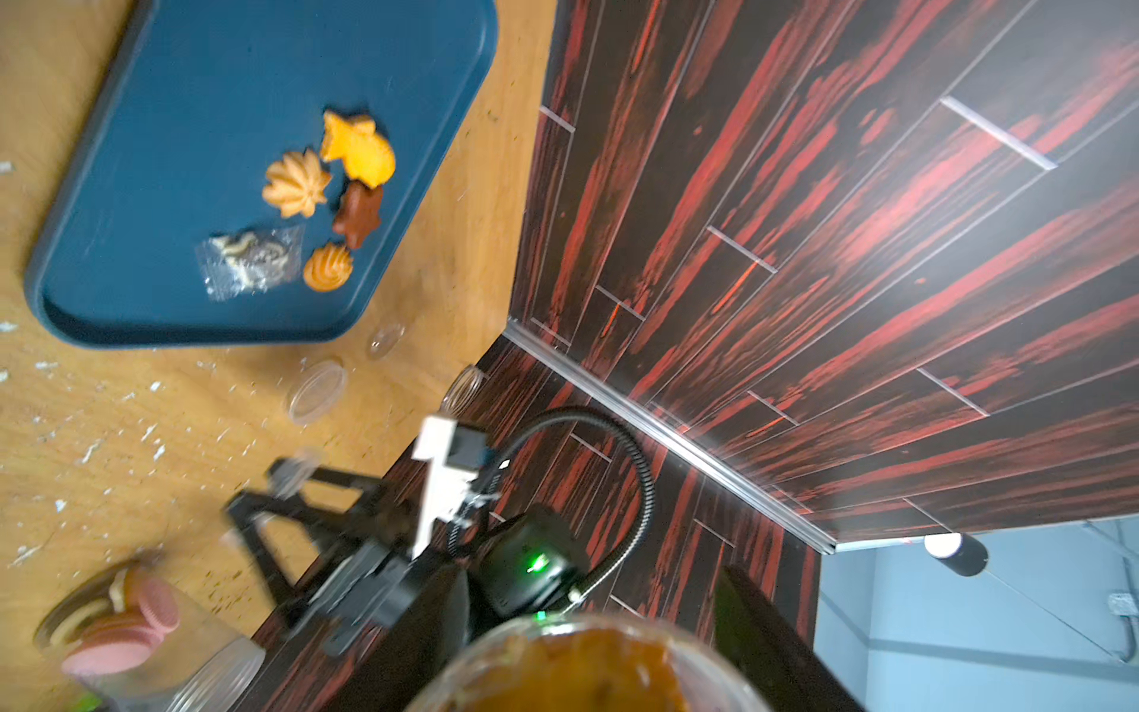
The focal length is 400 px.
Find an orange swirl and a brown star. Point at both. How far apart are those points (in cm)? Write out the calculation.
Orange swirl: pixel (330, 263), depth ~ 31.9 cm
Brown star: pixel (358, 216), depth ~ 30.9 cm
Gap across the image ~ 4.2 cm
Depth gap = 31.9 - 30.9 = 1.0 cm
Total distance = sqrt(gap across the image**2 + depth gap**2) = sqrt(4.2**2 + 1.0**2) = 4.3 cm
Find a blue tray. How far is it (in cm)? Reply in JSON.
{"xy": [227, 78], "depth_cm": 20.3}
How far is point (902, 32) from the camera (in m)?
0.338
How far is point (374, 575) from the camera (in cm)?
24.2
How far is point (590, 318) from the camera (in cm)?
82.6
